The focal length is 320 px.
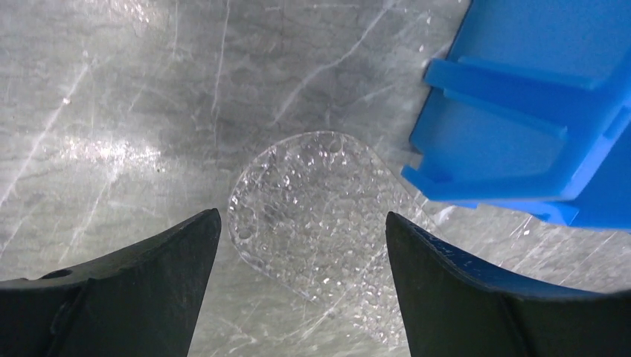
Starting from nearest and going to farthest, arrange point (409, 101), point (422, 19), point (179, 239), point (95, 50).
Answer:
point (179, 239) → point (95, 50) → point (422, 19) → point (409, 101)

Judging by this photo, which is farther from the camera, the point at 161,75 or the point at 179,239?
the point at 161,75

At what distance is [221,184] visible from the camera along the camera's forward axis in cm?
19.9

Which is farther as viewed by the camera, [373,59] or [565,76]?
[373,59]

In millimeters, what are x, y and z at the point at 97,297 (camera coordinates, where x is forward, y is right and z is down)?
(67, -46, 25)

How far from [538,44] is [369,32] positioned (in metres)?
0.084

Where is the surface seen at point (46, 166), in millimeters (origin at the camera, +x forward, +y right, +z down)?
(164, -139, -7)

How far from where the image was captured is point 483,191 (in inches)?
6.01

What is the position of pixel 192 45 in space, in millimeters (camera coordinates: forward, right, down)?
(160, -61, -68)

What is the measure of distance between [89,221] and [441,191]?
0.201 m

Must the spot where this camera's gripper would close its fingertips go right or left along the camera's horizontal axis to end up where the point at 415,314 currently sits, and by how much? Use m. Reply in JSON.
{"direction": "right", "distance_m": 0.040}

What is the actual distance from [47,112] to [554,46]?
0.763ft

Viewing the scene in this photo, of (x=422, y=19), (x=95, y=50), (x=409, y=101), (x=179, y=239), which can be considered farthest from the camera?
(x=409, y=101)

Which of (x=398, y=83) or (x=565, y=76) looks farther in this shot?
(x=398, y=83)

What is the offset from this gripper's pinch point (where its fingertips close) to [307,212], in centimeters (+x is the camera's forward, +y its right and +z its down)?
(7.9, 0.1, 0.5)

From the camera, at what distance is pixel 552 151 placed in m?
0.125

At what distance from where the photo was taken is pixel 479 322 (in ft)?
0.213

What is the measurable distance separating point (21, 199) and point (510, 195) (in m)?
0.242

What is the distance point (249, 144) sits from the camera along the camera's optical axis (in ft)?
0.632

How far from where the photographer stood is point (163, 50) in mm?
157

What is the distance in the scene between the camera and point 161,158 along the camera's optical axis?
0.180 meters

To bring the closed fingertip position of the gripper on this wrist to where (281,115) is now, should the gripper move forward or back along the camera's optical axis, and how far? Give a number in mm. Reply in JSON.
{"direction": "forward", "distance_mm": 42}

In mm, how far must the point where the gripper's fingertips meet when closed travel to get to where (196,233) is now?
48

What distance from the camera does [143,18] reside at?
0.149 meters

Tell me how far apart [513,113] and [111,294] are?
161 mm

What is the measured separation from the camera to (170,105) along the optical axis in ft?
0.555
